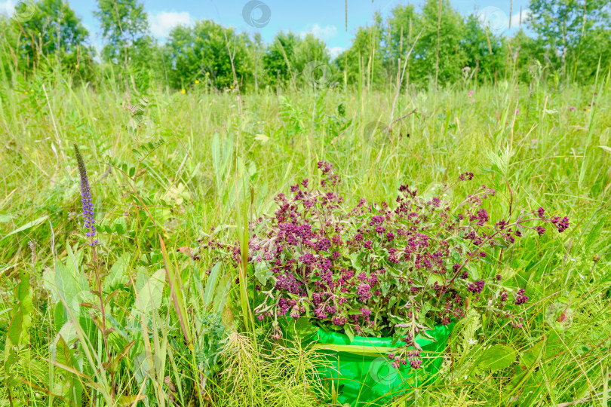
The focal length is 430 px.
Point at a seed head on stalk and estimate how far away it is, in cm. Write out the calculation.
Position in the image: (86, 198)
Edge pixels: (75, 144), (93, 245)
Apparent size = sqrt((93 - 75)**2 + (245 - 144)**2) = 103 px
True size ~ 15.6 cm
Distance = focal length * true size / apparent size = 430 * 15.6 / 103 = 65.1 cm
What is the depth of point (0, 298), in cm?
86.1
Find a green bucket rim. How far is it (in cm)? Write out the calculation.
Position in the image: (373, 343)
Edge pixels: (310, 344), (447, 337)
Apparent size = sqrt((447 - 310)**2 + (344 - 337)**2) = 137 px
True size ~ 24.5 cm
Distance = focal length * true size / apparent size = 430 * 24.5 / 137 = 76.9 cm
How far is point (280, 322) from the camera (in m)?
0.821
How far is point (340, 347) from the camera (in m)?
0.746
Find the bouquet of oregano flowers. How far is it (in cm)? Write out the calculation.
Position in the image: (382, 261)
Edge pixels: (216, 255), (566, 227)
Apparent size = sqrt((566 - 216)**2 + (255 - 227)**2) = 351 px
True size ~ 67.8 cm
Distance = focal length * true size / apparent size = 430 * 67.8 / 351 = 83.1 cm
